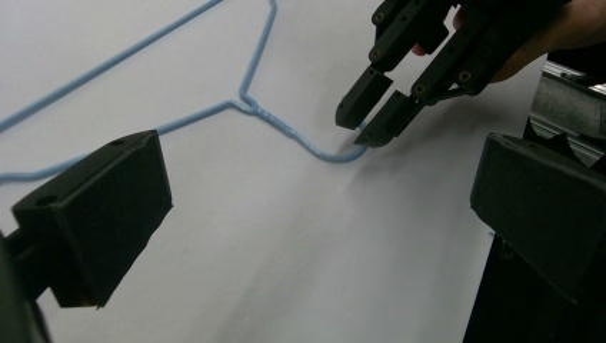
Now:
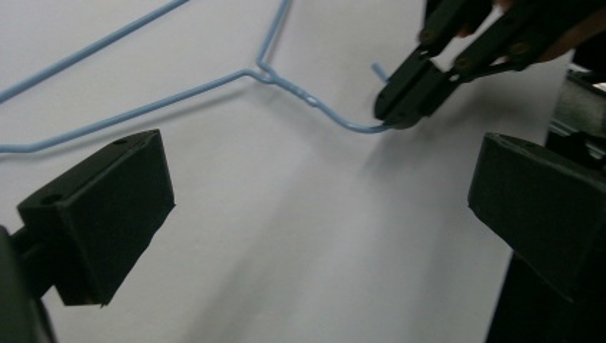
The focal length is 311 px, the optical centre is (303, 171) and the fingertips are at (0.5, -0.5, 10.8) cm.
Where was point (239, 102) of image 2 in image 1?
[224, 133]
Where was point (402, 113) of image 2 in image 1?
[370, 133]
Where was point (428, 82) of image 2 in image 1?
[391, 105]
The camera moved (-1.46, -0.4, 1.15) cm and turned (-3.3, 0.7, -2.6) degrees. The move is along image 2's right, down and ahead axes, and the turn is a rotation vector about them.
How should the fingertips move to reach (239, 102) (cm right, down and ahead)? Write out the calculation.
Same point in image 1: (224, 133)
Lens distortion: small
Without the rotation = (224, 133) rotated by (3.3, -0.7, 2.6) degrees = (221, 111)
Disparity in x = 221 − 239 = -18 px
Pixels from centre = 221 − 303 = -82 px
Depth = (focal length × move right − pixels from centre × move ahead) ÷ disparity = (311 × (-1.46) − (-82) × 1.15) ÷ (-18) = (-454.06 − (-94.3)) ÷ (-18) = -359.76 ÷ (-18) = 20.0 cm
Right of the camera = (x − centre x) × depth ÷ focal length = (239 − 303) × 20.0 ÷ 311 = -4.1 cm
Down from the camera = (y − centre y) × depth ÷ focal length = (102 − 171) × 20.0 ÷ 311 = -4.4 cm
Offset = (right, down, depth) − fingertips = (-4.1, -4.4, 20.0) − (0.5, -0.5, 10.8) = (-4.6, -3.9, 9.2) cm
Between the fingers? no
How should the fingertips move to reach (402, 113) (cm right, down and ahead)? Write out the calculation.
Same point in image 1: (370, 133)
Lens distortion: small
Without the rotation = (370, 133) rotated by (3.3, -0.7, 2.6) degrees = (369, 118)
Disparity in x = 369 − 402 = -33 px
Pixels from centre = 369 − 303 = 66 px
Depth = (focal length × move right − pixels from centre × move ahead) ÷ disparity = (311 × (-1.46) − 66 × 1.15) ÷ (-33) = (-454.06 − 75.9) ÷ (-33) = -529.96 ÷ (-33) = 16.1 cm
Right of the camera = (x − centre x) × depth ÷ focal length = (402 − 303) × 16.1 ÷ 311 = 5.1 cm
Down from the camera = (y − centre y) × depth ÷ focal length = (113 − 171) × 16.1 ÷ 311 = -3.0 cm
Offset = (right, down, depth) − fingertips = (5.1, -3.0, 16.1) − (0.5, -0.5, 10.8) = (4.6, -2.5, 5.3) cm
Between the fingers? no
